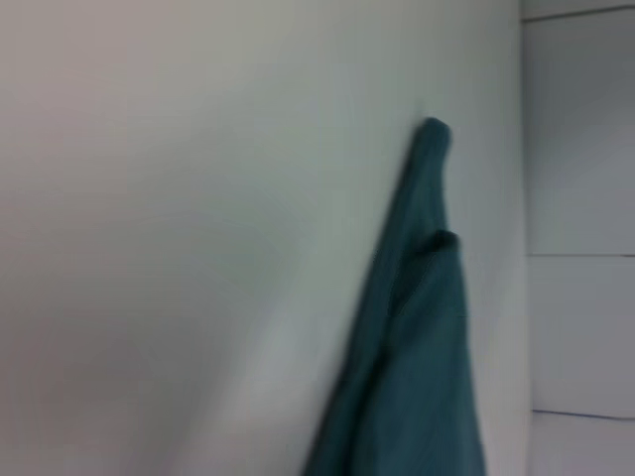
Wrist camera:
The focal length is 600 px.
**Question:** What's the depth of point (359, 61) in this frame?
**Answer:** About 23.1 cm from the camera.

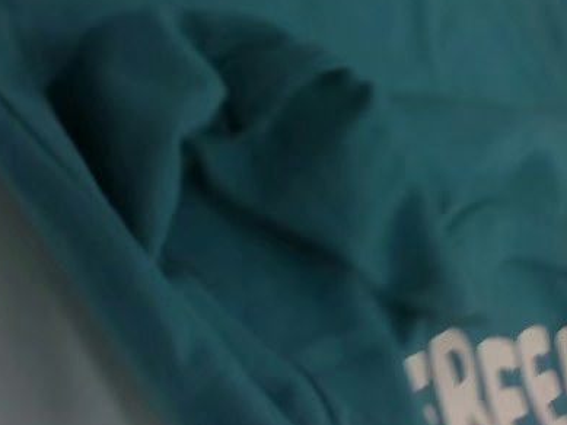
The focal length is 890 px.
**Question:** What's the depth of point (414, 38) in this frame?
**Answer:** About 41.1 cm from the camera.

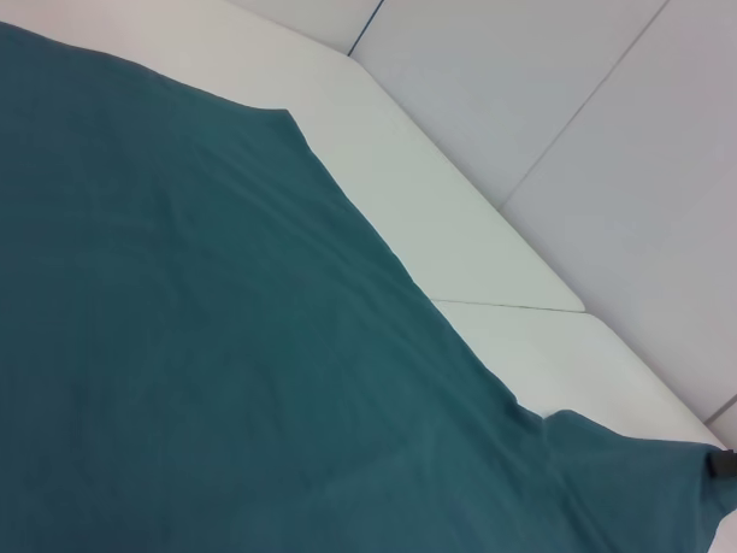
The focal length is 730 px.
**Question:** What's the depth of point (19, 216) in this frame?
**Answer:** About 40.5 cm from the camera.

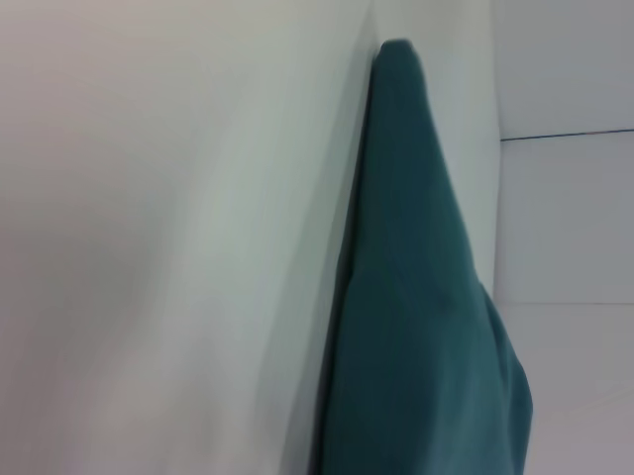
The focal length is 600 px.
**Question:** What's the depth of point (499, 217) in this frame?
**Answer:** About 114.5 cm from the camera.

